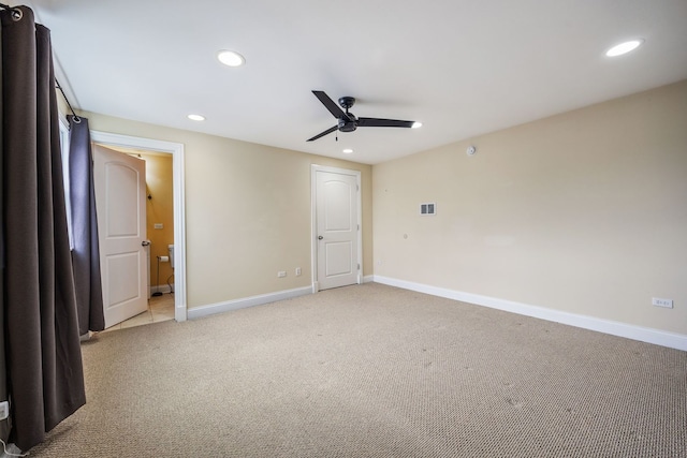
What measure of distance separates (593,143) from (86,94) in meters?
5.22

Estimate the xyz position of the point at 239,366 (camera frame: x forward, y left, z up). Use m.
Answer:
(2.32, 0.90, -1.19)

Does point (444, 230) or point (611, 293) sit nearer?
point (611, 293)

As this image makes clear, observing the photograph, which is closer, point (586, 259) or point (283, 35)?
point (283, 35)

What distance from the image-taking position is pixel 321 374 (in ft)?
7.13

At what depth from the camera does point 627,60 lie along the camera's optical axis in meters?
2.12

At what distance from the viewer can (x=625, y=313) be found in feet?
9.16

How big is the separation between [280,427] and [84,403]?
1.24 metres

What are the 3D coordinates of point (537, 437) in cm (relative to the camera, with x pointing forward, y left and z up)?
(151, -109, -117)

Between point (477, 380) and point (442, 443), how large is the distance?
77 centimetres

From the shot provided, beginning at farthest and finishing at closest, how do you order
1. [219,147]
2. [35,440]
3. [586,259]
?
[219,147] > [586,259] > [35,440]

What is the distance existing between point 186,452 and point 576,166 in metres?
4.31

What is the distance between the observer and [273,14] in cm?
162

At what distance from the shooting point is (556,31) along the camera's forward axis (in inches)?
69.9

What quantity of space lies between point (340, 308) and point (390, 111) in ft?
8.74

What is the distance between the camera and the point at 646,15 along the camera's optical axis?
1.65 metres

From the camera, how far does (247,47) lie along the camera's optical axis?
75.1 inches

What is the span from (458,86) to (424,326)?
8.39 ft

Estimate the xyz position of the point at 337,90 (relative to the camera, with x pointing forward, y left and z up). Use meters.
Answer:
(2.49, 0.05, 1.29)

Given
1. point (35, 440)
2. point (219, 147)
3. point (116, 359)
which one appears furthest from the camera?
point (219, 147)

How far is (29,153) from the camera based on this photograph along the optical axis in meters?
1.29

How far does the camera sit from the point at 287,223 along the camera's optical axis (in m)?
4.39
